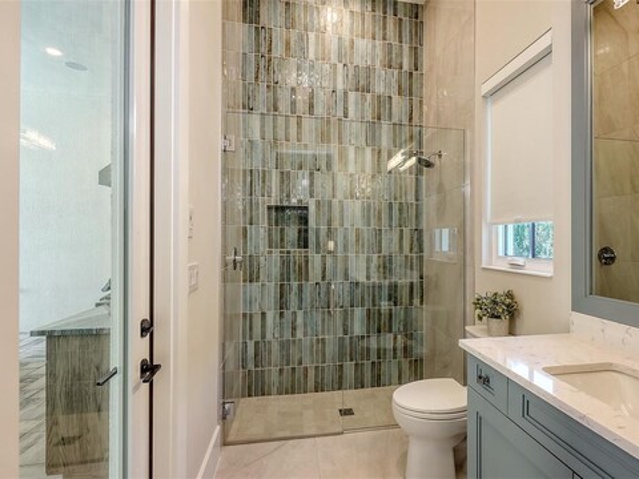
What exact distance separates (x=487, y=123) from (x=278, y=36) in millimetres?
1869

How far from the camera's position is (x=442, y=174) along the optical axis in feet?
8.35

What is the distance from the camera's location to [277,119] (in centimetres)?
285

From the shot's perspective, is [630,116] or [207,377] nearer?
[630,116]

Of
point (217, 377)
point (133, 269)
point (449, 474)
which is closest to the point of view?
point (133, 269)

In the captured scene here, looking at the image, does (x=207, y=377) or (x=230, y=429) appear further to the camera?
(x=230, y=429)

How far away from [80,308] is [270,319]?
2011 mm

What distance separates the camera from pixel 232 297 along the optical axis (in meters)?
2.47

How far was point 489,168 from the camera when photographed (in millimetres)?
2081

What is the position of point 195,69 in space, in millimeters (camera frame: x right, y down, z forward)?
(-504, -701, 1495)

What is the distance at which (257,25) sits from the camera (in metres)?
2.90

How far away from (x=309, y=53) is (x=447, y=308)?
2.36 meters

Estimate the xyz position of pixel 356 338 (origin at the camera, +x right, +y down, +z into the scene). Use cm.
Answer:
(32, 83, 288)

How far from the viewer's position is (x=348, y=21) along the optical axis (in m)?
2.98

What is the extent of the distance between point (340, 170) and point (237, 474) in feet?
7.01

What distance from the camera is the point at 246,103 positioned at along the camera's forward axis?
2.88 meters

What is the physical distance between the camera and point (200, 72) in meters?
1.58

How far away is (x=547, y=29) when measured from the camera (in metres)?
1.54

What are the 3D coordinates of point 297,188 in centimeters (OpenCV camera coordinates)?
(-16, -41, 282)

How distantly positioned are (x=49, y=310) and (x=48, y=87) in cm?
44

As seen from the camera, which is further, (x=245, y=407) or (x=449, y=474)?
(x=245, y=407)

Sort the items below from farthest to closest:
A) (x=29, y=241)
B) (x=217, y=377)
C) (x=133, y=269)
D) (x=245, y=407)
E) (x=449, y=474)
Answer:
(x=245, y=407)
(x=217, y=377)
(x=449, y=474)
(x=133, y=269)
(x=29, y=241)

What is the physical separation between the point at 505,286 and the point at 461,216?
2.05 ft
